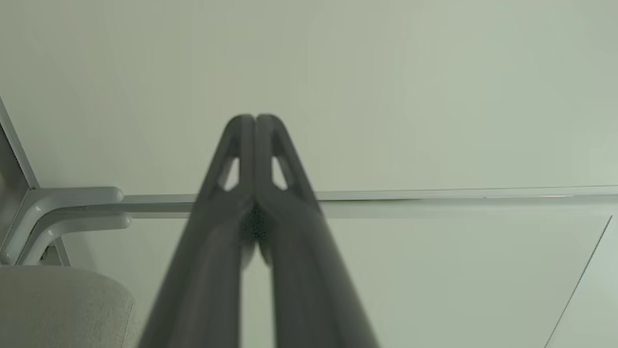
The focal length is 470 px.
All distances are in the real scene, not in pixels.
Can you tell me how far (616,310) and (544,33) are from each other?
2.715ft

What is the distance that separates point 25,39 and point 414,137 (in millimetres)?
673

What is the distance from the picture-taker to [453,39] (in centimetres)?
71.1

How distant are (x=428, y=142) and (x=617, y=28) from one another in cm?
33.8

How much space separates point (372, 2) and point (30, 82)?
56.8 centimetres

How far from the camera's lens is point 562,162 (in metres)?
0.908

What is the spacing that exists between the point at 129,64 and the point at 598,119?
0.808m

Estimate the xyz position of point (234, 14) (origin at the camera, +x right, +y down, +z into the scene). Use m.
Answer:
(-0.108, -0.237, 0.658)

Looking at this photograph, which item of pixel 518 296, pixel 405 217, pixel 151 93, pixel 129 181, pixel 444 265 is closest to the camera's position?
pixel 151 93

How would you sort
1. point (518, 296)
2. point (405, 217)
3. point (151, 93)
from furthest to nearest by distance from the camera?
point (518, 296) → point (405, 217) → point (151, 93)

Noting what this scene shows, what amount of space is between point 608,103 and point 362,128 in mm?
419

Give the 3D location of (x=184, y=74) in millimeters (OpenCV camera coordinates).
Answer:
(-201, -161, 726)

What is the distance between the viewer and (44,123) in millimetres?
777

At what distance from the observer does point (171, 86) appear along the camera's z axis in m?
0.740

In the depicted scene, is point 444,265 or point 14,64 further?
point 444,265

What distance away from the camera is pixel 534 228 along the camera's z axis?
1.014 meters

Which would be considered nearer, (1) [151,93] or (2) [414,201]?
(1) [151,93]

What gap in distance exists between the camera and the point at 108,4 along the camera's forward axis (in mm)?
631

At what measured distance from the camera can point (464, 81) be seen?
0.767m

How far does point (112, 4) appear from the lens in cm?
63.1

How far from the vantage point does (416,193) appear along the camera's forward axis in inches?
37.27

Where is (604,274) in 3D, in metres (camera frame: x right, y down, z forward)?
(0.651, 0.217, 1.110)

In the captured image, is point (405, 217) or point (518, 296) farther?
point (518, 296)
